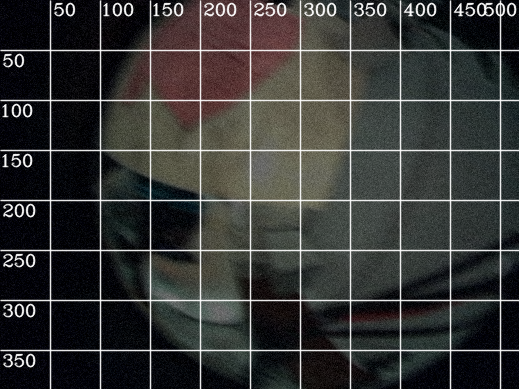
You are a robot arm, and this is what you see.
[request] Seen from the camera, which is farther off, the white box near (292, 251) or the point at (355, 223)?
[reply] the white box near (292, 251)
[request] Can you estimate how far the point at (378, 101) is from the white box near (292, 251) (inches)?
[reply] about 57.2 inches
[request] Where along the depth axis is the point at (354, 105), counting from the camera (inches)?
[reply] about 15.5 inches
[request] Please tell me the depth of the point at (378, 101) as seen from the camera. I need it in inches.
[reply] about 31.2 inches
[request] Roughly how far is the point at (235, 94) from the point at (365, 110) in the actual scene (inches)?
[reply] about 38.2 inches
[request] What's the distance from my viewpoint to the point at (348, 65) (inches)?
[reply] about 13.2 inches
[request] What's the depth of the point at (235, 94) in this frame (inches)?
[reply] about 9.1 inches
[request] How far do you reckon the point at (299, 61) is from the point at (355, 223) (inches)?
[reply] about 37.2 inches
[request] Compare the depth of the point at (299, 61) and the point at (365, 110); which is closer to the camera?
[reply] the point at (299, 61)
